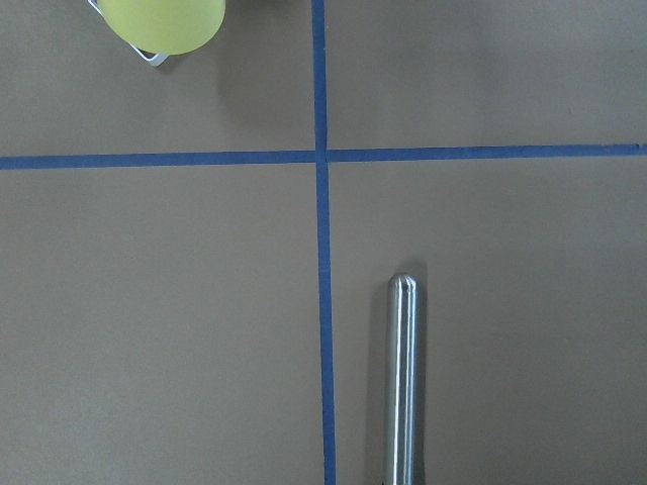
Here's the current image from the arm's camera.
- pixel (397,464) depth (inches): 15.3
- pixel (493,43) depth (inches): 14.9
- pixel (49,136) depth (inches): 14.4
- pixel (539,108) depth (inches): 15.1
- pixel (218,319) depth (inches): 15.1
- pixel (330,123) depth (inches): 14.8
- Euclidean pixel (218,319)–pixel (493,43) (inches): 12.4
